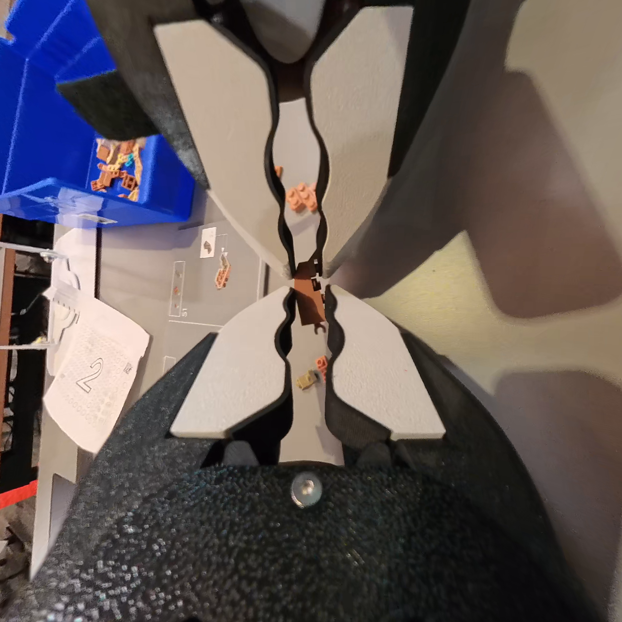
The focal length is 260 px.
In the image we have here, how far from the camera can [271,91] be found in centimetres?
7.6

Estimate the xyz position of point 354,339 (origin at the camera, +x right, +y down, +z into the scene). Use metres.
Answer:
(0.015, 0.010, 0.091)

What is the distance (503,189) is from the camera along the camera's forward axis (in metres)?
0.13

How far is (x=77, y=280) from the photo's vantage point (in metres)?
0.38

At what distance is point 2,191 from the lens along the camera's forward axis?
1.071ft

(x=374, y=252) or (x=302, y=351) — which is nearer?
(x=374, y=252)

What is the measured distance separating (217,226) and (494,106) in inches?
8.19

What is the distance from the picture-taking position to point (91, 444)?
279 mm

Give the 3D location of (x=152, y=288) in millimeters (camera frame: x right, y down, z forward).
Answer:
(-175, -24, 287)

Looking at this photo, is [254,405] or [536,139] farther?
[536,139]

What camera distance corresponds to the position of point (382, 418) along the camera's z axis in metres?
0.07

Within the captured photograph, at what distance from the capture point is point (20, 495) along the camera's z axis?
2147mm

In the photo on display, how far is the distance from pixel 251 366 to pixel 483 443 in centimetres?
6.3

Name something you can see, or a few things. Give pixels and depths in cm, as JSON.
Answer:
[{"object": "blue bin", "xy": [50, 141], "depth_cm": 35.4}, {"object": "white numbered bag", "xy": [91, 380], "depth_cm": 31.4}, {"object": "open grey instruction booklet", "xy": [201, 269], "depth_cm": 24.2}]

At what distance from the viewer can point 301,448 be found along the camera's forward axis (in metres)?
0.18

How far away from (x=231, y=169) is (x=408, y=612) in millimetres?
112

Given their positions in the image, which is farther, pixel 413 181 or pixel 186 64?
pixel 413 181

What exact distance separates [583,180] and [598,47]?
0.06 meters
